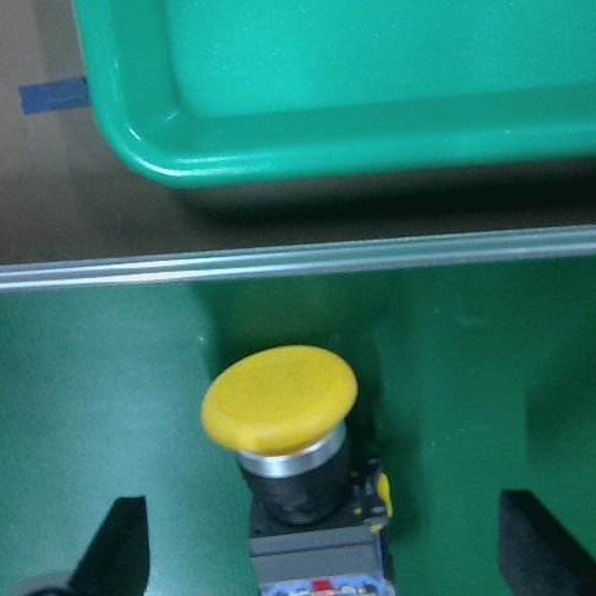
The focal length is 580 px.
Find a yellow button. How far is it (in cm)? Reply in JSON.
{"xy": [283, 396], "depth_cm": 14.9}
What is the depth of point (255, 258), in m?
0.158
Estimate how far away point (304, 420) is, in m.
0.144
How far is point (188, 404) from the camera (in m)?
0.170
